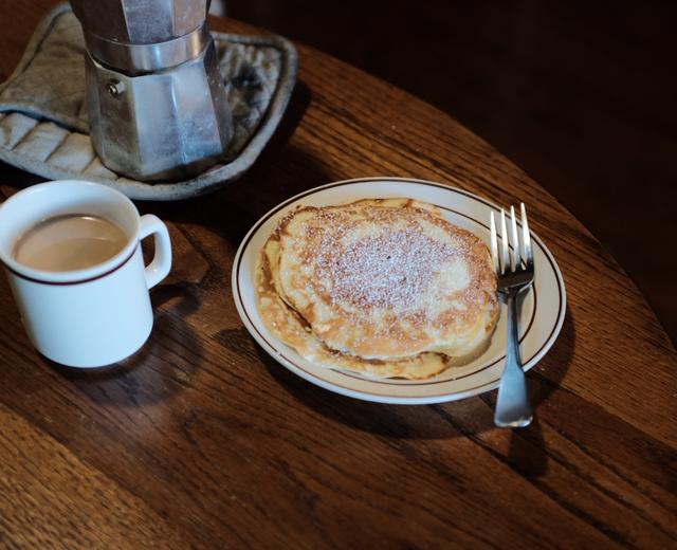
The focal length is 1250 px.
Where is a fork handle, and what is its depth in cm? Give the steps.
Position in the image: (512, 378)
Opposite edges: (512, 291), (513, 426)
Size in pixels = sqrt((513 - 512)^2 + (426 - 291)^2) = 135 px
Actual size ≈ 7.1 cm
Depth = focal length * actual size / size in pixels = 1250 * 7.1 / 135 = 65.7 cm
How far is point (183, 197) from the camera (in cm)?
78.4
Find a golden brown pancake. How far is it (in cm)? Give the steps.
Position in the image: (378, 288)
Opposite edges: (259, 271), (496, 305)
Size in pixels = sqrt((496 - 259)^2 + (305 - 271)^2) = 239 px
Actual size ≈ 13.3 cm
Depth = focal length * actual size / size in pixels = 1250 * 13.3 / 239 = 69.6 cm
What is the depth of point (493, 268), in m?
0.72
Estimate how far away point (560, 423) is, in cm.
67.3
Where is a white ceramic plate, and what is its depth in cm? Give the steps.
Position in the image: (449, 381)
Opposite edges: (233, 267), (563, 321)
Size in pixels = sqrt((563 - 233)^2 + (321 - 267)^2) = 334 px
Actual size ≈ 18.7 cm
Depth = focal length * actual size / size in pixels = 1250 * 18.7 / 334 = 70.0 cm
